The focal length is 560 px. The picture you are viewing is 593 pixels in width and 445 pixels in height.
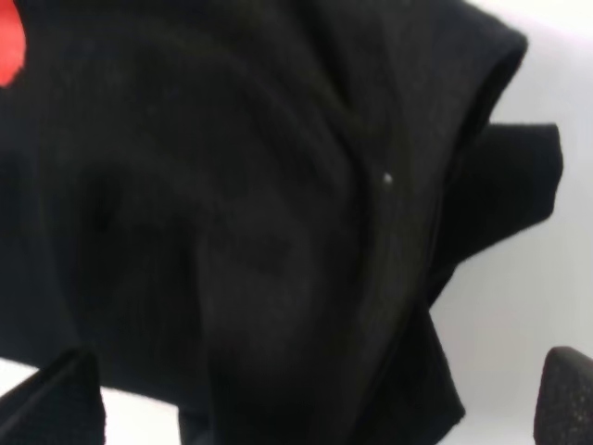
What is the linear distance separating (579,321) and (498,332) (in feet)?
0.078

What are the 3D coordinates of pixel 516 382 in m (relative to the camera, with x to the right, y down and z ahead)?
(0.069, 0.048, 0.176)

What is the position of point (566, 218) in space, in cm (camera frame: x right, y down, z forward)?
(8.1, -0.3, 16.7)

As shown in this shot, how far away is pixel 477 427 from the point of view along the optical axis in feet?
0.586

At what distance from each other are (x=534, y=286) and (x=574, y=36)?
0.073m

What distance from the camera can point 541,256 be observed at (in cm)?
16.9

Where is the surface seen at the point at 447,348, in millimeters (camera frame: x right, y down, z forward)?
(48, 38, 176)

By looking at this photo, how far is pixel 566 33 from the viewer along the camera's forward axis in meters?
0.160

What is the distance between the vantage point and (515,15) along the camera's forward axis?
16.0cm

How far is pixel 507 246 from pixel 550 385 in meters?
0.069

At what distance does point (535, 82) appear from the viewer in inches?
6.39

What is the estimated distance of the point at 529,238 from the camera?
6.65 inches

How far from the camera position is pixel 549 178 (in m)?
0.164

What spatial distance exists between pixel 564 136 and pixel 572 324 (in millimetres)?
57

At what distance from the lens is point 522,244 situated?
0.556ft

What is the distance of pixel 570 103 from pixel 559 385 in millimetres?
92

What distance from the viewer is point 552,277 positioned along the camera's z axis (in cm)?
17.0
